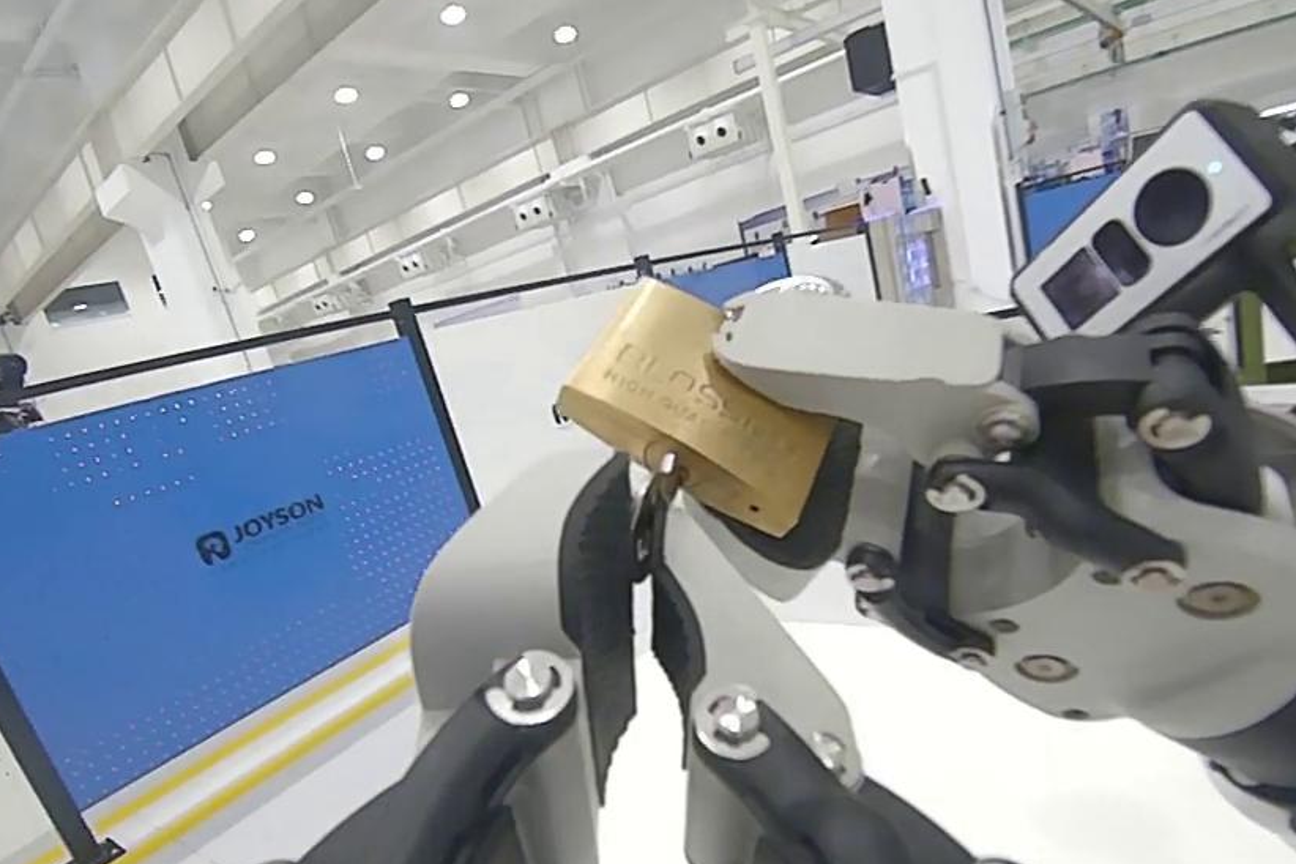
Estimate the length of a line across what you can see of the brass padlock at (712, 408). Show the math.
Physical span ≈ 4.3 cm
Edge pixels: (601, 338), (816, 473)
Span in the image = √((816 - 601)² + (473 - 338)²) = 254 px
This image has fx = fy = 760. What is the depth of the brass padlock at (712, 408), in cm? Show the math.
Distance from the camera = focal length × physical span / span in the image = 760 × 4.3 / 254 = 12.9 cm
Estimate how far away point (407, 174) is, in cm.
683.1
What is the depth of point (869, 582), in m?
0.156
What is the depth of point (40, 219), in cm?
625.1
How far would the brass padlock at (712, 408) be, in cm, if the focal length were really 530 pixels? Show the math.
Distance from the camera = focal length × physical span / span in the image = 530 × 4.3 / 254 = 9.0 cm
